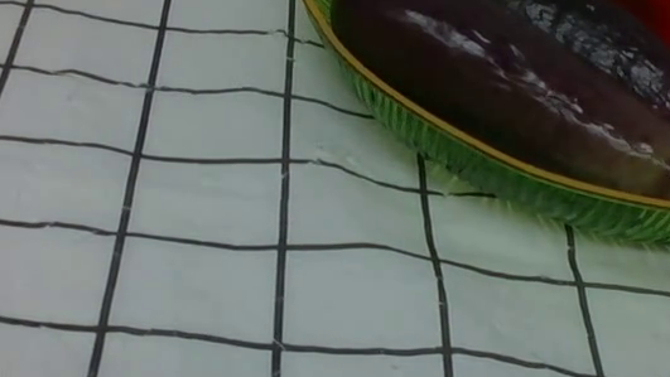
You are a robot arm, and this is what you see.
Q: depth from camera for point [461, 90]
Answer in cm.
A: Looks like 38 cm.
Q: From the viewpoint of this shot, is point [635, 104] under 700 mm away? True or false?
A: true
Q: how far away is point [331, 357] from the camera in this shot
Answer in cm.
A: Roughly 31 cm from the viewpoint.
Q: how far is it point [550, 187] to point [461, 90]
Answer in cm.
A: I'd say 6 cm.
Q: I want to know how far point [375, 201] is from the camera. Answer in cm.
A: Roughly 37 cm.
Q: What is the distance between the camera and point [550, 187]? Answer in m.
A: Close to 0.34 m.
